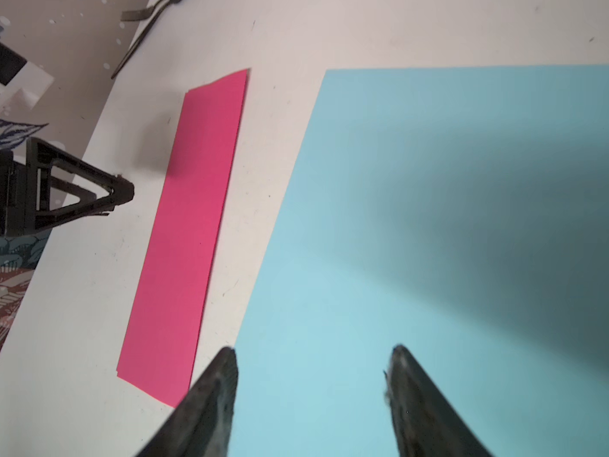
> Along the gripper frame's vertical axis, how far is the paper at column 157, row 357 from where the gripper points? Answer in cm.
In the gripper's frame, the vertical correction needed to align with the paper at column 157, row 357 is 15.1 centimetres down.
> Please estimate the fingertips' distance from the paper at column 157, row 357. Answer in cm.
The fingertips are 23.6 centimetres from the paper at column 157, row 357.
